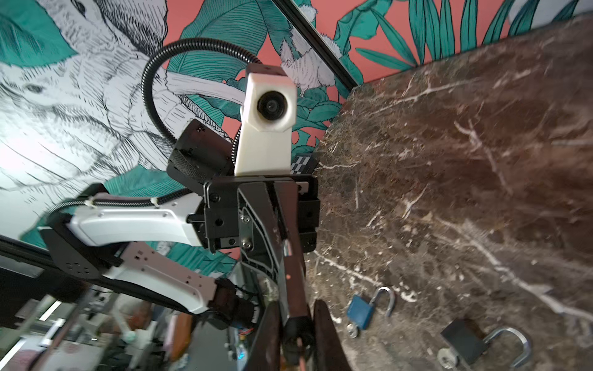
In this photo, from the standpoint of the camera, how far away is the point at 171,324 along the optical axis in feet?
2.98

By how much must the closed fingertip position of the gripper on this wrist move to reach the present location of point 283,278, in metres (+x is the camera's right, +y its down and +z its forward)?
(-0.004, -0.013, 0.004)

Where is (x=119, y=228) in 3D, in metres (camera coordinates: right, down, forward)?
(-0.245, 0.047, 0.291)

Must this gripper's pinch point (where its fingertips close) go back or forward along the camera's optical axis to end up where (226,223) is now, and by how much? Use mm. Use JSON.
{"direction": "forward", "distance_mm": 84}

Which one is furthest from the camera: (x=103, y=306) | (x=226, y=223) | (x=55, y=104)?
(x=103, y=306)

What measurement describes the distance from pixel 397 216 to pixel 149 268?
1.521ft

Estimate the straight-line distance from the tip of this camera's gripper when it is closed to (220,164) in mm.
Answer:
178

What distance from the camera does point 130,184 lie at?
0.65 m

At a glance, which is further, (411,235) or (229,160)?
(411,235)

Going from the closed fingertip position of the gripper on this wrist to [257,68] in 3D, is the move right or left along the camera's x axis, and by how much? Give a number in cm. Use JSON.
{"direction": "left", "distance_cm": 2.5}

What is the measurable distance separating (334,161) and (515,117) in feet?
1.27

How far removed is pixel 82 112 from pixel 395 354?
0.87m

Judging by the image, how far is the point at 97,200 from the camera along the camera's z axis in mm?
313

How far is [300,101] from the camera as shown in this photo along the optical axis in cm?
78.6

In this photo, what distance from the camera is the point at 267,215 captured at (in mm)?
137

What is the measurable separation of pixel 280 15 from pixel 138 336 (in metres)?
1.54

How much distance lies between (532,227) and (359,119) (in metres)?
0.48

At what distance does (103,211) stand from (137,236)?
0.06 m

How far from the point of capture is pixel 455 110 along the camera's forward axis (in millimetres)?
390

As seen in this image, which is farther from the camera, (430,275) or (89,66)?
(89,66)

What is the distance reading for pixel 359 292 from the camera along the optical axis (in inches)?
14.03

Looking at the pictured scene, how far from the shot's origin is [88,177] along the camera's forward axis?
607 mm

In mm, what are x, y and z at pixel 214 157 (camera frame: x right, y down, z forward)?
(-88, -36, 229)

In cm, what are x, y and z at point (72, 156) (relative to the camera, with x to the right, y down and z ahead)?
(-62.3, -9.6, 58.3)

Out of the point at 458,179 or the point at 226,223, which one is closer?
the point at 226,223

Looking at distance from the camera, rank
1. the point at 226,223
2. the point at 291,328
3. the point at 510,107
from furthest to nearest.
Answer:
the point at 510,107 → the point at 226,223 → the point at 291,328

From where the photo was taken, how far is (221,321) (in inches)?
18.02
